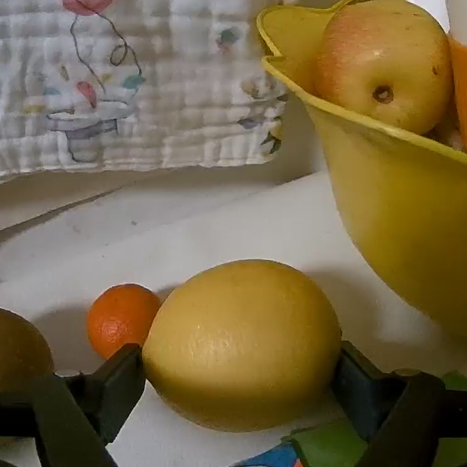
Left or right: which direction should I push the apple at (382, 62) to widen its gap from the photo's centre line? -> right
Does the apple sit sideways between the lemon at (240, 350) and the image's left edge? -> no
